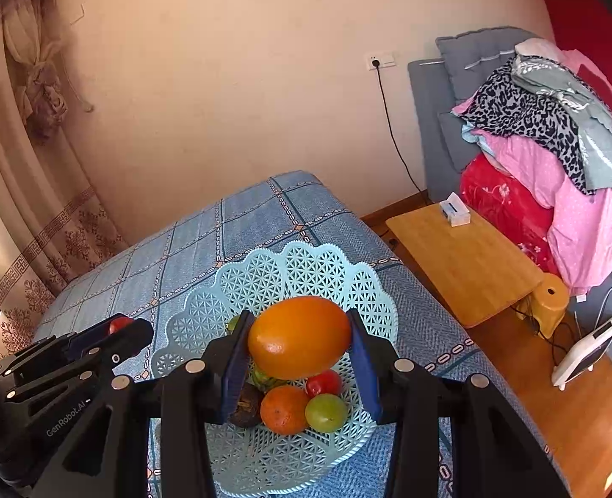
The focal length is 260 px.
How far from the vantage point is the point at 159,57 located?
75.1cm

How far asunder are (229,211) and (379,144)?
1.060 metres

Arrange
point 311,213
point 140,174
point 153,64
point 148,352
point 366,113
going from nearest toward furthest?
point 148,352
point 311,213
point 153,64
point 140,174
point 366,113

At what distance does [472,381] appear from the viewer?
0.204 feet

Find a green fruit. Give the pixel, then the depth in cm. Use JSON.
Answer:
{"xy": [326, 413], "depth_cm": 13.4}

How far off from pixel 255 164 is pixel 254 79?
0.403 metres

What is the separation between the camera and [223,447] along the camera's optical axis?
0.149m

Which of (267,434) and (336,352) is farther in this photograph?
(267,434)

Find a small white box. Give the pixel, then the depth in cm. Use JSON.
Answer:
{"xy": [455, 212], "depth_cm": 89.8}

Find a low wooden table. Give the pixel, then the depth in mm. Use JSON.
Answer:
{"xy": [467, 262], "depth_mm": 759}

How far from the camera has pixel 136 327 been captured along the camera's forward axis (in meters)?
0.132

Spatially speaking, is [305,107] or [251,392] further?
[305,107]

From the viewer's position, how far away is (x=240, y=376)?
0.277 feet

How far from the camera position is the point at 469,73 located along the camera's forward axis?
2.936 ft

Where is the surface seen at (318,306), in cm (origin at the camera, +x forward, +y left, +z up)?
(10.1, -0.5, -2.3)

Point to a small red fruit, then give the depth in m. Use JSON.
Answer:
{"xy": [323, 383], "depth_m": 0.163}

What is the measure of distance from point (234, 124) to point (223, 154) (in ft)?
0.473

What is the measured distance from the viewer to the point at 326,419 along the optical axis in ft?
0.433

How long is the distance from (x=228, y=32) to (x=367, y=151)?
910mm

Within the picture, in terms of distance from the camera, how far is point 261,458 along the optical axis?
138 millimetres

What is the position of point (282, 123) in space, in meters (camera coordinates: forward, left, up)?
(1.085, 0.103, 0.569)
